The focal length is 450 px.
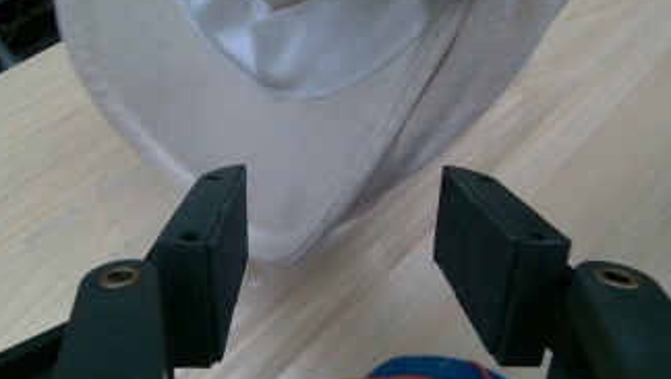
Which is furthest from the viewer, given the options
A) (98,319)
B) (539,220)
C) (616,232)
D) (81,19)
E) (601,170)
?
(601,170)

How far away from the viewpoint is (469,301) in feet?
0.308

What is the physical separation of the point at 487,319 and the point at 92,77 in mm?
204

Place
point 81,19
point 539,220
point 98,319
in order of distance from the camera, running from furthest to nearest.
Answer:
point 81,19, point 539,220, point 98,319

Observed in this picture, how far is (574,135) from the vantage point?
0.939ft

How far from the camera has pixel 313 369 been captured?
0.207 meters

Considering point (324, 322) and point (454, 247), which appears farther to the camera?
point (324, 322)

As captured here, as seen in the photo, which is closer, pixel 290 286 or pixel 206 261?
pixel 206 261

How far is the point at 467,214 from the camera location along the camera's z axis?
0.094 m

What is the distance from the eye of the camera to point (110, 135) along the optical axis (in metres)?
0.322

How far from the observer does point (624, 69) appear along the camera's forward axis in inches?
12.62

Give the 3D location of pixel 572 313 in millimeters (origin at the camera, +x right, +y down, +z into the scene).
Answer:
(38, 20, 73)

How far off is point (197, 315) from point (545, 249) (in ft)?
0.200

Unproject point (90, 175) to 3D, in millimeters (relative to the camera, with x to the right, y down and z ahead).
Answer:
(-167, -10, 298)

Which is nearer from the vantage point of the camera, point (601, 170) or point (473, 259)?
point (473, 259)

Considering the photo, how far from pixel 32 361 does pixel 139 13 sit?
0.595 ft

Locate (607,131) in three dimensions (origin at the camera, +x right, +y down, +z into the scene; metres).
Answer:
(0.168, -0.036, 0.286)

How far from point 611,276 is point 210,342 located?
7.0cm

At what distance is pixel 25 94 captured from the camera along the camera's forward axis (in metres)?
0.363

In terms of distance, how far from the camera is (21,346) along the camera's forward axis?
0.065 meters

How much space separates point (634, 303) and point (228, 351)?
187mm

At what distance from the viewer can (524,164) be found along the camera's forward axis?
27.4 centimetres

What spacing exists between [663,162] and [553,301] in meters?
0.244
